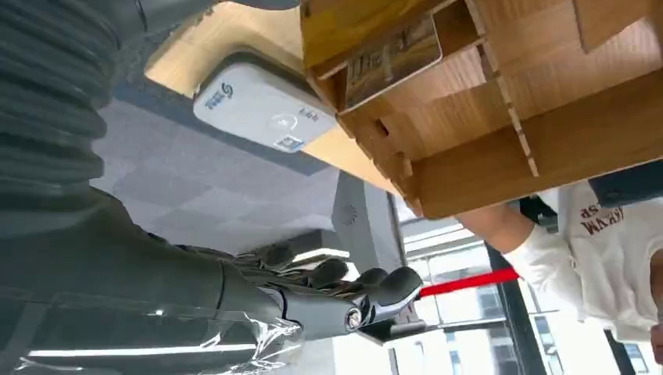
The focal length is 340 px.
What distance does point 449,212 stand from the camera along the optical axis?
293 mm

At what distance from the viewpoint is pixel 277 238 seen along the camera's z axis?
355.2cm
